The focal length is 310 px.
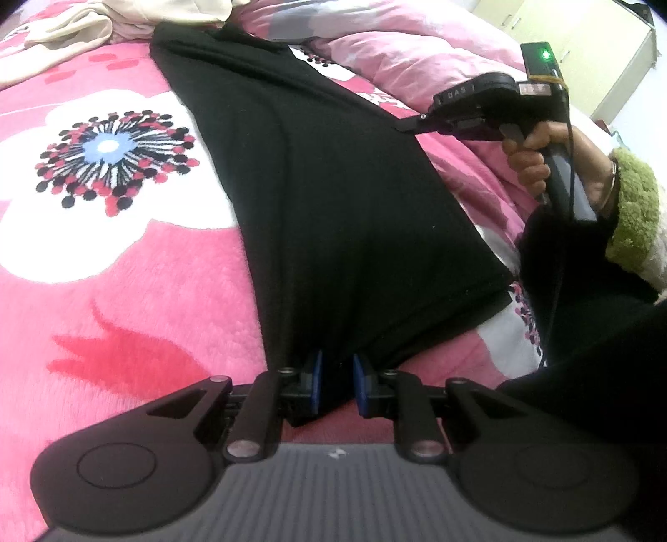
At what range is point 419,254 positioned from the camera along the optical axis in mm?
208

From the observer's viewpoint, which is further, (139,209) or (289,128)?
(289,128)

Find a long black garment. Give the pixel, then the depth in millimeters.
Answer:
(333, 200), 201 millimeters

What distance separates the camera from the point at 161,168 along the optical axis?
16.7cm

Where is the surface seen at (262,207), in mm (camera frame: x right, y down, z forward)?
(-45, -47, 175)

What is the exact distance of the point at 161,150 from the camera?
6.91 inches

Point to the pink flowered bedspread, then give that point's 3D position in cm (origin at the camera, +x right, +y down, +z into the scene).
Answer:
(124,292), at (-10.1, 0.3, 12.1)

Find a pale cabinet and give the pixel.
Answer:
(604, 54)

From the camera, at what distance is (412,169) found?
0.266 meters

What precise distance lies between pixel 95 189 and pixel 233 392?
156 millimetres

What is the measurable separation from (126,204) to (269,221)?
88mm

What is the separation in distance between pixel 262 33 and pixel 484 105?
1.432ft

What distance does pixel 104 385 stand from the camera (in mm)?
97

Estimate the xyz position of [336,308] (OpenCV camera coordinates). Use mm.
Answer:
(-1, 12, 161)

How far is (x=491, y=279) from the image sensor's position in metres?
0.227

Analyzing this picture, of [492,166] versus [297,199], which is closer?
[297,199]

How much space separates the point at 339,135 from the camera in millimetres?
251

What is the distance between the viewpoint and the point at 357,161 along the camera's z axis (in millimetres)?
238

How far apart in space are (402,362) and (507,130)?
0.740ft

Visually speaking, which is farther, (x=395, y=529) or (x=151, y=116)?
(x=151, y=116)
